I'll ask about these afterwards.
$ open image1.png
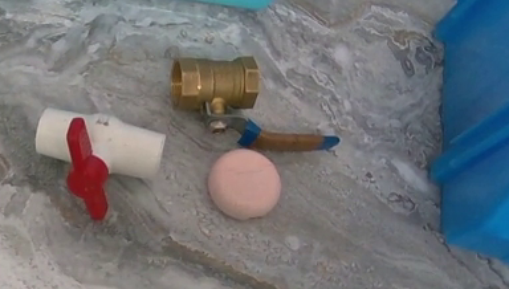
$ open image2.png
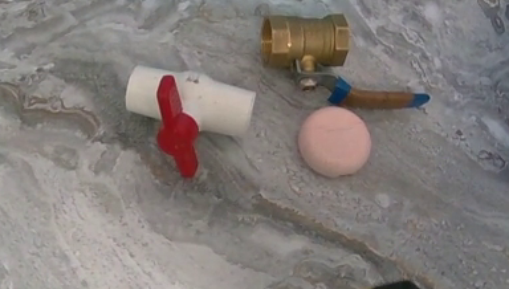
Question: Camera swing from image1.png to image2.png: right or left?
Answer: left

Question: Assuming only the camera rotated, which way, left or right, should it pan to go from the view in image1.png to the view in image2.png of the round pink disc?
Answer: left

